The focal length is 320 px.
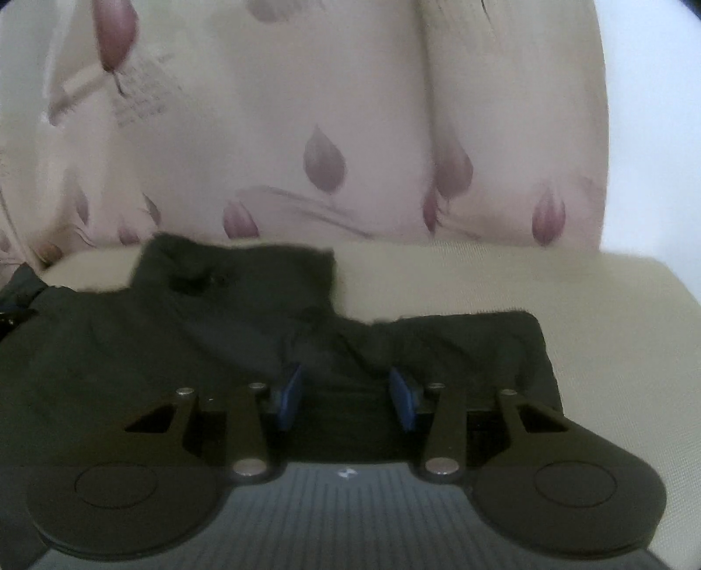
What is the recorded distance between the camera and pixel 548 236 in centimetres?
39.5

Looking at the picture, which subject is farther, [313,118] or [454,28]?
[313,118]

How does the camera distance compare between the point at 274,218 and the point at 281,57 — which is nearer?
the point at 281,57

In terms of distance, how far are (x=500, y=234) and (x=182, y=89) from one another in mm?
477

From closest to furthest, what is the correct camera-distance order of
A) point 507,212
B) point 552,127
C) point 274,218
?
point 552,127, point 507,212, point 274,218

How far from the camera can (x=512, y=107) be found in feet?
0.981

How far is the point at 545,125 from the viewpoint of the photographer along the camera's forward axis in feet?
1.002

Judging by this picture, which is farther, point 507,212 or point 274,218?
point 274,218

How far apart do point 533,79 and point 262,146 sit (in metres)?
0.362

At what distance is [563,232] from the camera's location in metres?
0.389

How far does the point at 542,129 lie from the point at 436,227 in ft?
0.662

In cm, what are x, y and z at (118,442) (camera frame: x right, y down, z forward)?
(-4.9, 3.2, 5.4)

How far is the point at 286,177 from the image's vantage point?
0.426 meters

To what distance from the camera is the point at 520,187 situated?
36.1cm

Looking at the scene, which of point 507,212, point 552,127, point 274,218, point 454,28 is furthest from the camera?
point 274,218

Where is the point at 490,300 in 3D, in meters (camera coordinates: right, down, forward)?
(0.140, 0.003, 0.287)

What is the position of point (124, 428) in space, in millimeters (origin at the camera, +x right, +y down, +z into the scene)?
(-52, 31, 61)

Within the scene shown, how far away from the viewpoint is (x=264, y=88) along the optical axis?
1.153 ft

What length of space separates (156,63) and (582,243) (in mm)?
641

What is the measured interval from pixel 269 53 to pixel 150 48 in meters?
0.168

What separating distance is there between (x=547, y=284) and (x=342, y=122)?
0.311m

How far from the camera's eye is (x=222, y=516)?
0.042 meters

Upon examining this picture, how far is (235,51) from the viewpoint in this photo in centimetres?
31.7
